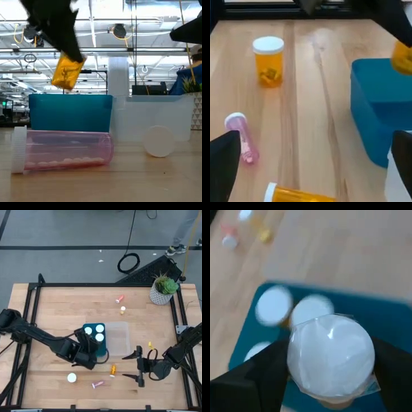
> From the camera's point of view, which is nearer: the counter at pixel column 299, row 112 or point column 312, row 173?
Point column 312, row 173
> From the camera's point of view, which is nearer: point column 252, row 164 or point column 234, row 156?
Point column 234, row 156
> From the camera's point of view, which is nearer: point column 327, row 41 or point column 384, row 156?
Point column 384, row 156
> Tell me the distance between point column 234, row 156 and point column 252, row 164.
177 mm
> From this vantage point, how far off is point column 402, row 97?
353 mm
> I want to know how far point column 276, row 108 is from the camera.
334 mm
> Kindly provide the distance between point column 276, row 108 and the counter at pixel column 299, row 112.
33 mm
